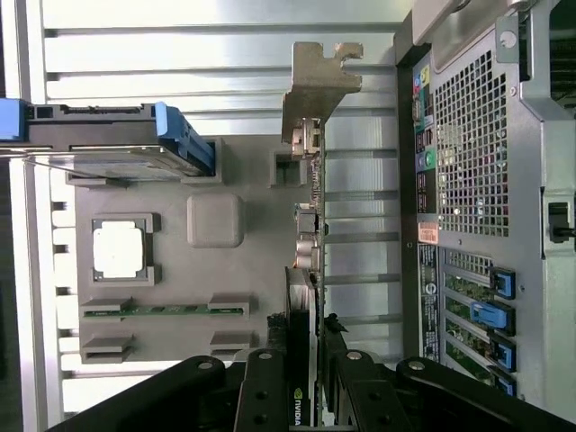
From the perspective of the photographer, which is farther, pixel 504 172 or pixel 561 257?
pixel 504 172

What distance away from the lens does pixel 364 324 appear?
342 millimetres

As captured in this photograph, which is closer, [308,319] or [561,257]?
[308,319]

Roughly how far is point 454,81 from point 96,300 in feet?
1.126

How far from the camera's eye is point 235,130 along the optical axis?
334 millimetres

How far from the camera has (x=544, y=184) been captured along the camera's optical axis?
0.171 meters

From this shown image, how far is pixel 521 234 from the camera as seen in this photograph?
18.7 cm

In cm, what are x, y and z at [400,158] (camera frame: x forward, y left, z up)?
(32.1, -10.3, 5.6)

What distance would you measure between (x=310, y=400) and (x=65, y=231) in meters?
0.300

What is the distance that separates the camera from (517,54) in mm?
184

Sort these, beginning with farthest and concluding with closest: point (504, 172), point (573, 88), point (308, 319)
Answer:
point (573, 88) → point (504, 172) → point (308, 319)

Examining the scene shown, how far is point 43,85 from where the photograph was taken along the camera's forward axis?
1.072 ft

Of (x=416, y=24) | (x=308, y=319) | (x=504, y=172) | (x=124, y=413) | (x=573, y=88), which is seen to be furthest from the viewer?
(x=573, y=88)

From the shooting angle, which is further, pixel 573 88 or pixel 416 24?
pixel 573 88

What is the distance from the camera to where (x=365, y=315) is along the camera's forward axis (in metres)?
0.342

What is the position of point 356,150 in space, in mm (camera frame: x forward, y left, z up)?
(337, -66, 66)

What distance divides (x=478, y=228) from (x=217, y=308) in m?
0.212

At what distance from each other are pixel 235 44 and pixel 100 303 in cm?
26.5

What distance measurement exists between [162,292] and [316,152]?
0.241 metres

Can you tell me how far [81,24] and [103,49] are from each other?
3.0 centimetres

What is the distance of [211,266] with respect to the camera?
12.95 inches

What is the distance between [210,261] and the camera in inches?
12.94

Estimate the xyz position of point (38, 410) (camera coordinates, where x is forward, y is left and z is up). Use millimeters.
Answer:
(333, 236, -181)
